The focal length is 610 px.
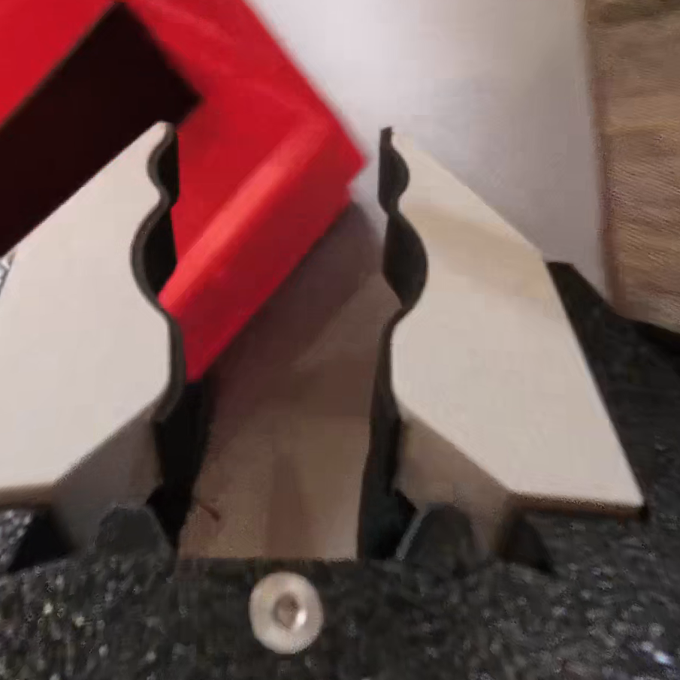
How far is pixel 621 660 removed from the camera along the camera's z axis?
2.25 inches

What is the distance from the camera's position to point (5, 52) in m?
0.348

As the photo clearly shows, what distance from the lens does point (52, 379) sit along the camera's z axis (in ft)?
0.242

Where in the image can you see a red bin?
[247, 86]

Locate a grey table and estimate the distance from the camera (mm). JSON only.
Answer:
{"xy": [457, 18], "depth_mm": 246}

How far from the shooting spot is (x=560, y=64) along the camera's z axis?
0.699ft

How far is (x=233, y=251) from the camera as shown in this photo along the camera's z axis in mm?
191

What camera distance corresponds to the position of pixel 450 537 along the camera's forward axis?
0.215 ft

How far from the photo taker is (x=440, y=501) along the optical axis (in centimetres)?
7.8

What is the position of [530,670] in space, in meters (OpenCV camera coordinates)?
(0.014, 0.024, 0.056)

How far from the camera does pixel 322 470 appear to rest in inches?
8.20
